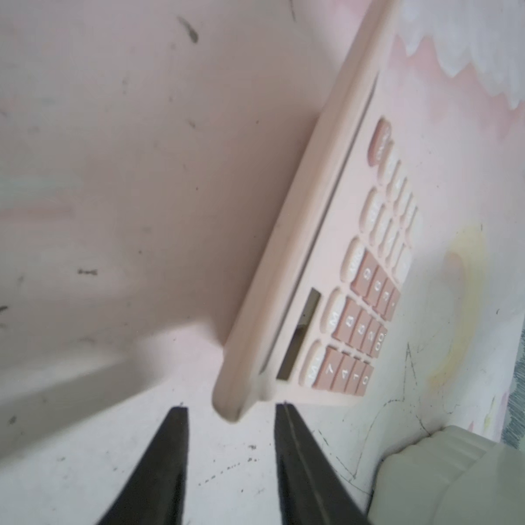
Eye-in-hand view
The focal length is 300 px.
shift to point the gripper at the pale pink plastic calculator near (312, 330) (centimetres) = right 3 and up 2
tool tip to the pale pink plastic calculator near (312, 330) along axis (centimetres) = 2
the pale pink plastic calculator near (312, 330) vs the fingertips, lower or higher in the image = higher
